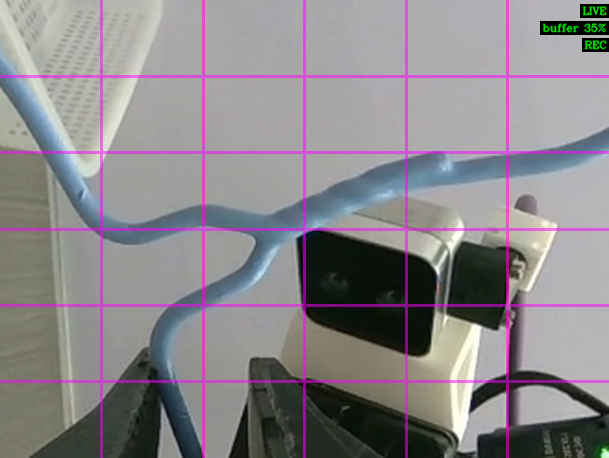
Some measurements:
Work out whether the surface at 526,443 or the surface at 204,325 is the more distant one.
the surface at 204,325
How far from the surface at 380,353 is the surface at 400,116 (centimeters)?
60.9 cm
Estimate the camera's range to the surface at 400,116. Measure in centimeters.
80.3 cm
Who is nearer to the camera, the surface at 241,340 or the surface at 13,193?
the surface at 13,193
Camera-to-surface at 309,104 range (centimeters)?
81.8 cm
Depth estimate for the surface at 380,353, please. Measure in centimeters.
22.0 cm
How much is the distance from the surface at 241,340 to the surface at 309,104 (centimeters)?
27.3 cm
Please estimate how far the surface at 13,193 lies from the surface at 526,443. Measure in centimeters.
55.9 cm
